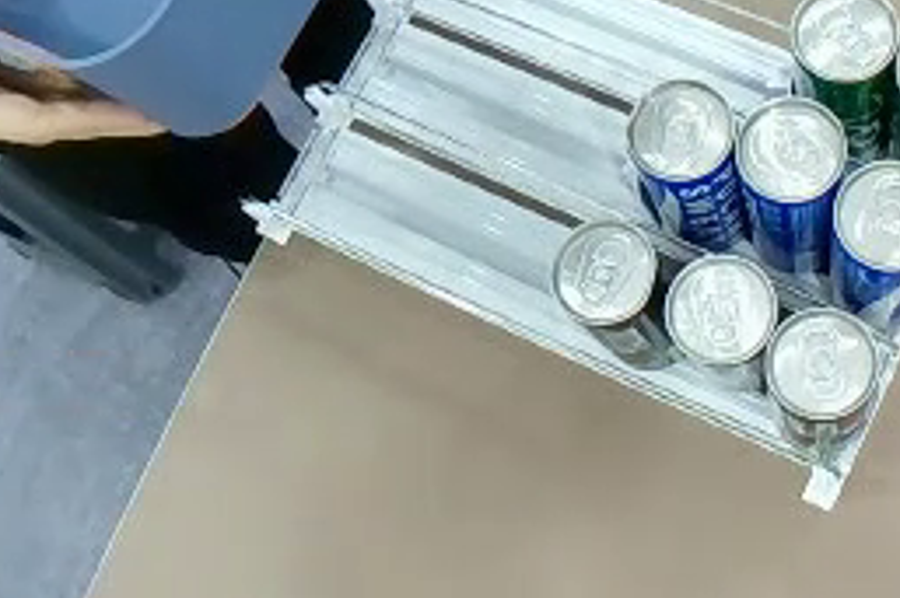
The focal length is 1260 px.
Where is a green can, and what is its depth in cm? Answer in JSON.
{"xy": [842, 26], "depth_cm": 58.7}
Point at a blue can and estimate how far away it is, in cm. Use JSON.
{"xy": [677, 131], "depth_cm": 58.5}
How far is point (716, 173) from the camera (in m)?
0.581
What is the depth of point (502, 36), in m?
0.762
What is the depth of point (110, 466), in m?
1.669
